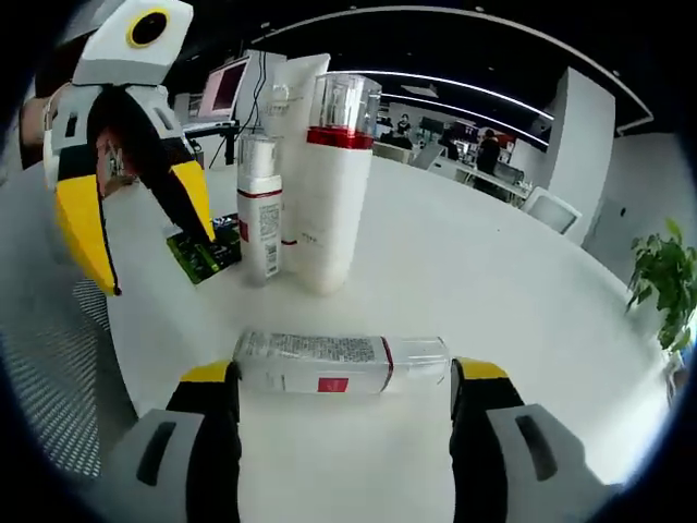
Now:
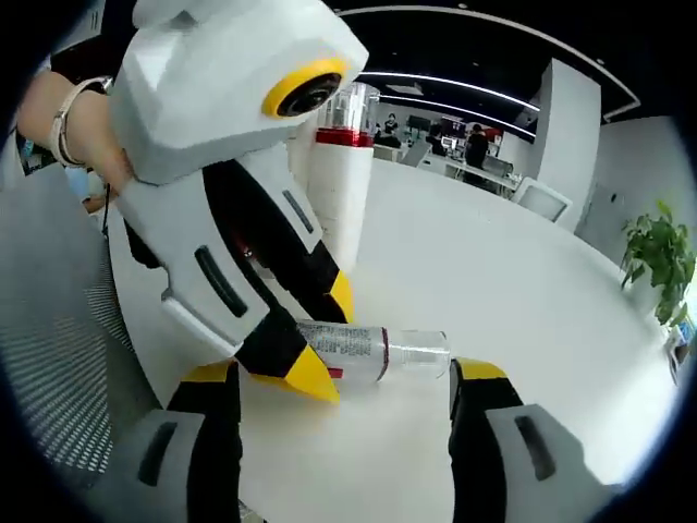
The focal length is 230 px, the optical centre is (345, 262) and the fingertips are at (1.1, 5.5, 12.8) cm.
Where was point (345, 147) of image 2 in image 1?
[339, 148]
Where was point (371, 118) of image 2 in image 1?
[371, 116]
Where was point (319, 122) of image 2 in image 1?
[312, 120]
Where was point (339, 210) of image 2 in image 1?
[331, 219]
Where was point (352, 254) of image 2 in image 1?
[345, 268]
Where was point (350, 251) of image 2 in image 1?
[342, 265]
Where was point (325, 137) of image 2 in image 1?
[317, 137]
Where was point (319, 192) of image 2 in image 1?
[311, 198]
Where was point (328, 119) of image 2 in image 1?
[322, 117]
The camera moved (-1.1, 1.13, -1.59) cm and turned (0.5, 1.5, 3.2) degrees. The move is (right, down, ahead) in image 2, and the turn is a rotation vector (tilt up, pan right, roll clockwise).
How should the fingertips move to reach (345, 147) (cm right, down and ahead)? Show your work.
In image 1: (339, 148)
Lens distortion: too large to triangulate
Estimated depth ≈ 14.3 cm
Right of the camera ≈ 0.0 cm
Down from the camera ≈ -7.8 cm
From the fingertips = (right, down, depth) − fingertips = (0.0, -7.8, 14.3) − (1.1, 5.5, 12.8) = (-1.1, -13.3, 1.5) cm
Would the fingertips close on that exact spot? no
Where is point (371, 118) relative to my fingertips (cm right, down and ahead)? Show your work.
In image 1: (371, 116)
Lens distortion: too large to triangulate
Estimated depth ≈ 14.7 cm
Right of the camera ≈ 2.0 cm
Down from the camera ≈ -10.8 cm
From the fingertips = (right, down, depth) − fingertips = (2.0, -10.8, 14.7) − (1.1, 5.5, 12.8) = (0.9, -16.3, 1.9) cm
Would the fingertips close on that exact spot? no
